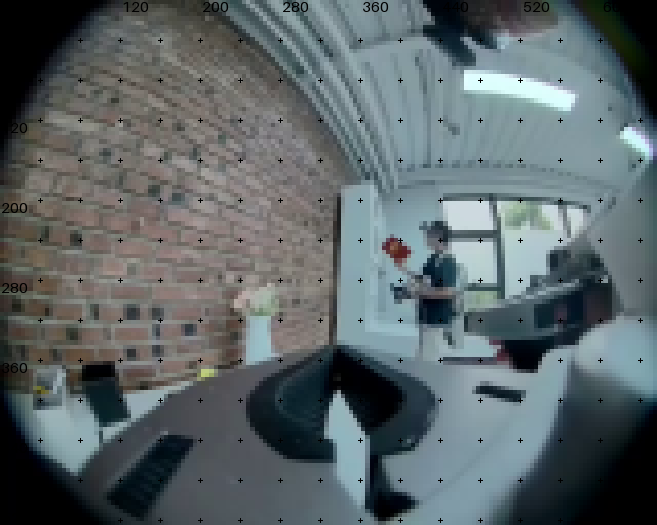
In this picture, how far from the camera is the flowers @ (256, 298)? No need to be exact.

43cm

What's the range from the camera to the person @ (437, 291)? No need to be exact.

102cm

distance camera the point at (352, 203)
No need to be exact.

118cm

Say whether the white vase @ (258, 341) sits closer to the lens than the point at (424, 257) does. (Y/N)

Y

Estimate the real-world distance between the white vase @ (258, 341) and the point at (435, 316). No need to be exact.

125cm

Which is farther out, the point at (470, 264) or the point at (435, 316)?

the point at (470, 264)

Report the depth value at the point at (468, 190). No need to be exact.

186cm

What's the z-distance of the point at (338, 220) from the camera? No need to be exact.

134cm

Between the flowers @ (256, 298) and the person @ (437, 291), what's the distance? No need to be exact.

118cm

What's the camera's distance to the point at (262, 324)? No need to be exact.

44cm

